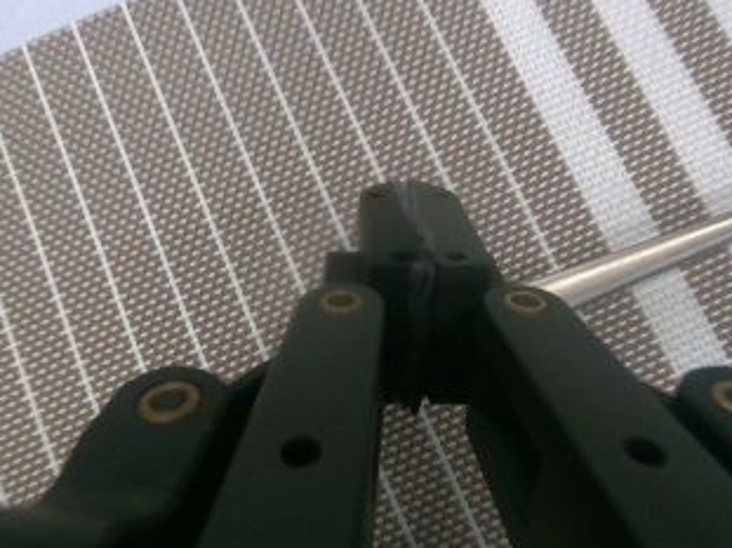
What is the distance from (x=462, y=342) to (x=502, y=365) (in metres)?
0.015

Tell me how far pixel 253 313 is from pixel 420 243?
0.043 meters

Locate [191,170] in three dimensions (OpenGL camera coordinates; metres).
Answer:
(-0.039, 0.023, -0.115)

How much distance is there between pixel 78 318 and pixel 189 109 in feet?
0.174

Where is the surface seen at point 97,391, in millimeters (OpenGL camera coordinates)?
(-58, -25, -110)

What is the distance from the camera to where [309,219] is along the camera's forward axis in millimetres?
112

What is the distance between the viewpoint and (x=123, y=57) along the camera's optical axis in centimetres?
12.0

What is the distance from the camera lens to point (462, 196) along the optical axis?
111 mm

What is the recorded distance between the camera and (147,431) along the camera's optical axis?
58 millimetres

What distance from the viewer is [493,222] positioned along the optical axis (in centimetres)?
11.0

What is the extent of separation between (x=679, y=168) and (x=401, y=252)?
69mm

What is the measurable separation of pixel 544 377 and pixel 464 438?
46mm

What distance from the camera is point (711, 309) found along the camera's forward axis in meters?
0.105

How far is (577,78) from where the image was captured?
113mm

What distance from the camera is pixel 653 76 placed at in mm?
112

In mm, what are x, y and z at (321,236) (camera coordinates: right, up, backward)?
(-10, 8, -111)

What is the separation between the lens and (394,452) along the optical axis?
0.341 feet
